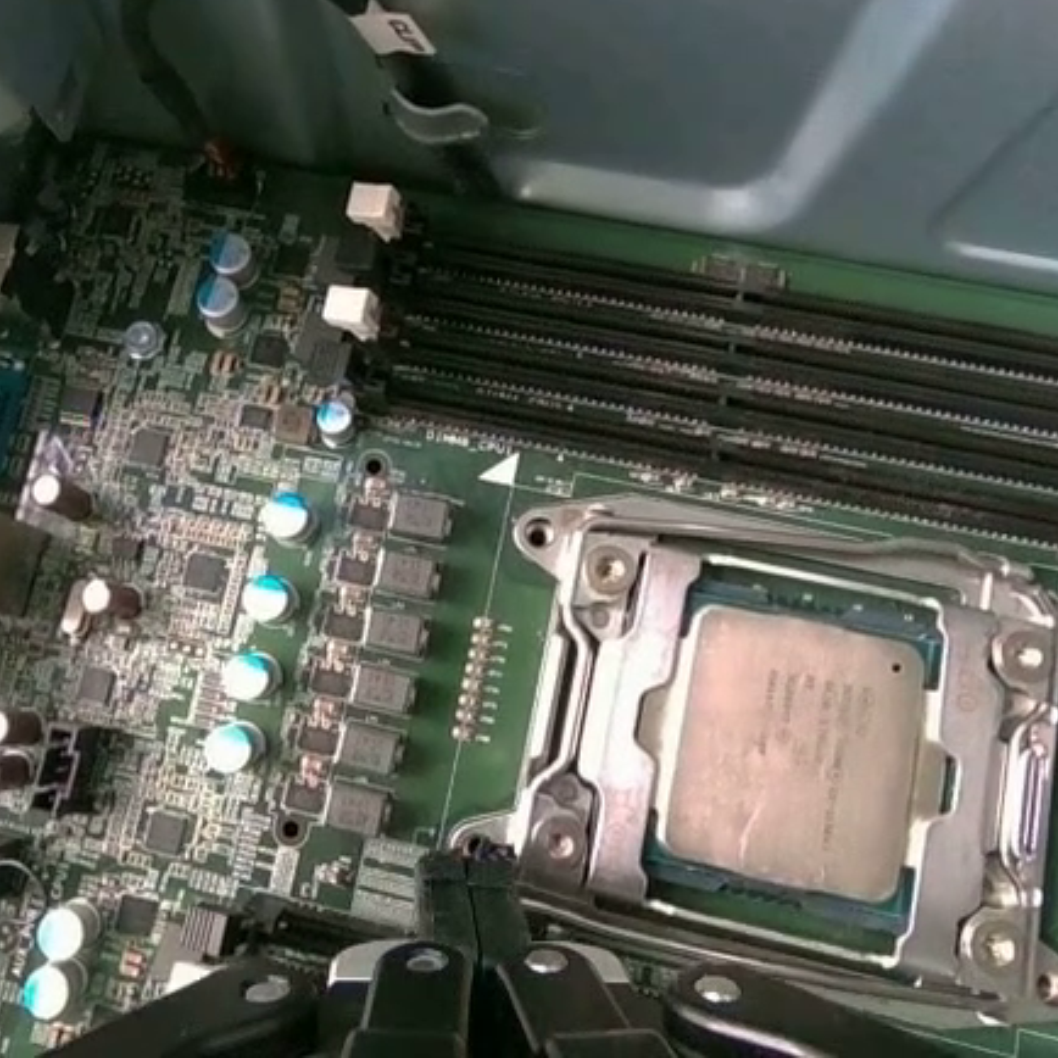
Is the cpu located at x=800, y=747 more than 8 cm in width?
no
Report the depth value at the cpu located at x=800, y=747. I need it in cm. Leave out the unit.
15.7
